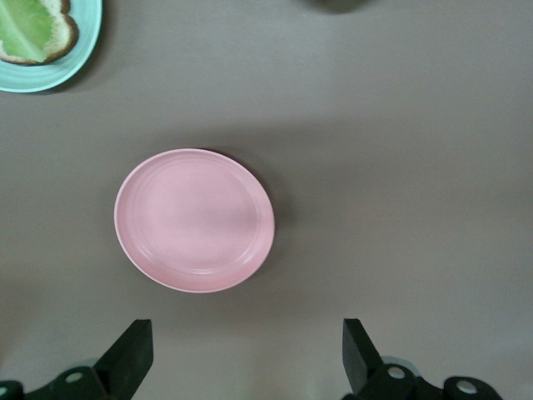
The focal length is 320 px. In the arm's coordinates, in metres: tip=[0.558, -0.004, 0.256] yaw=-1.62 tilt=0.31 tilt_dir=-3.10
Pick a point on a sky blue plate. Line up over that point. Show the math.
Sky blue plate: pixel (17, 78)
Spot straight below the gripper: (254, 178)
Offset right in the picture ~ -0.251 m
Offset up in the picture ~ 0.116 m
Picture right, in the arm's axes = (cos(yaw), sin(yaw)) = (cos(-1.62), sin(-1.62)) = (-0.049, -0.999)
Picture up, in the arm's axes = (-sin(yaw), cos(yaw)) = (0.999, -0.049)
Move = offset right * picture right + offset up * picture up = -0.251 * (-0.049, -0.999) + 0.116 * (0.999, -0.049) = (0.128, 0.245) m
New position = tip + move = (0.558, -0.004) + (0.128, 0.245) = (0.686, 0.241) m
Distance to move = sqrt(0.128**2 + 0.245**2) = 0.276 m
Lined up before moving (within 0.02 m)? 0.276 >= 0.02, so no
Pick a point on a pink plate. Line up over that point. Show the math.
Pink plate: pixel (195, 214)
Spot straight below the gripper: (254, 178)
Offset right in the picture ~ -0.078 m
Offset up in the picture ~ -0.053 m
Picture right, in the arm's axes = (cos(yaw), sin(yaw)) = (cos(-1.62), sin(-1.62)) = (-0.049, -0.999)
Picture up, in the arm's axes = (-sin(yaw), cos(yaw)) = (0.999, -0.049)
Move = offset right * picture right + offset up * picture up = -0.078 * (-0.049, -0.999) + (-0.053) * (0.999, -0.049) = (-0.049, 0.081) m
New position = tip + move = (0.558, -0.004) + (-0.049, 0.081) = (0.509, 0.077) m
Distance to move = sqrt((-0.049)**2 + 0.081**2) = 0.095 m
Lined up before moving (within 0.02 m)? 0.095 >= 0.02, so no
